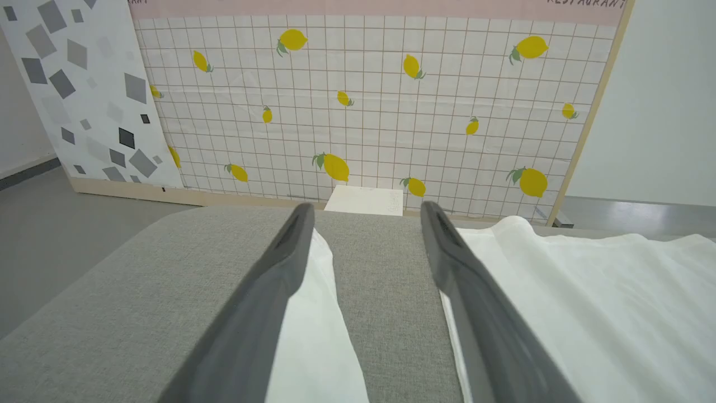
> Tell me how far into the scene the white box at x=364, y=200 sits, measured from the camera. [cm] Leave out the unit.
84.0
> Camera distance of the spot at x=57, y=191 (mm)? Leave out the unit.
1178
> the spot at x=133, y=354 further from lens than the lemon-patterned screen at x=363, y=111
No.
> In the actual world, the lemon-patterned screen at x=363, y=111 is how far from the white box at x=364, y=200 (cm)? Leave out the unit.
26.1
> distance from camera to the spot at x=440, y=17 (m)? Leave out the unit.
0.656
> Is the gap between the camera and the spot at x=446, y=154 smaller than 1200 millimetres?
Yes.
